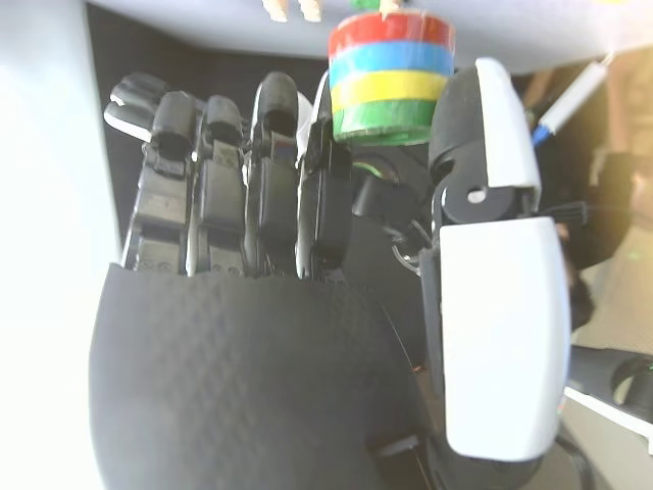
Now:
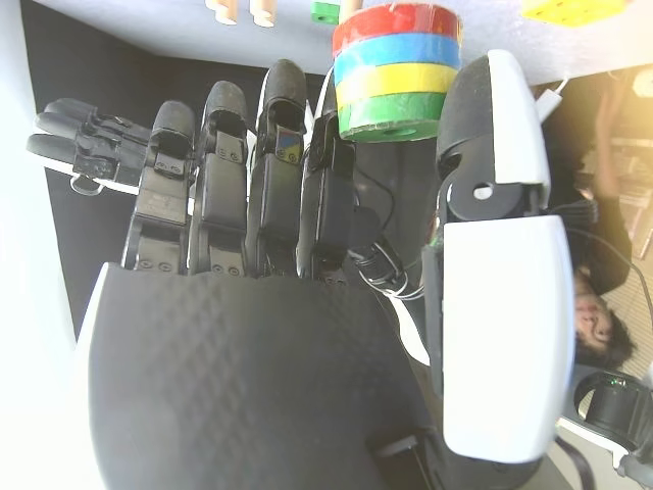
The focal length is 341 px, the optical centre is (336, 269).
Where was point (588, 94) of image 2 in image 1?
[635, 66]
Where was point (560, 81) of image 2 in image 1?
[605, 53]
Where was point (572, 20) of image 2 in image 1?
out of view
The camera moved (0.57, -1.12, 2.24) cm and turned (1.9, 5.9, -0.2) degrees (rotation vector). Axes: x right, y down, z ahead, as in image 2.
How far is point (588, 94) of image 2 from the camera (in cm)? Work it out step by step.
Same point in image 1: (635, 66)
Lens distortion: too large to triangulate
Depth by eye ≈ 37.6 cm
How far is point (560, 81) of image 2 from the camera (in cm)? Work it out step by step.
Same point in image 1: (605, 53)
Lens distortion: too large to triangulate
Depth by eye ≈ 40.2 cm
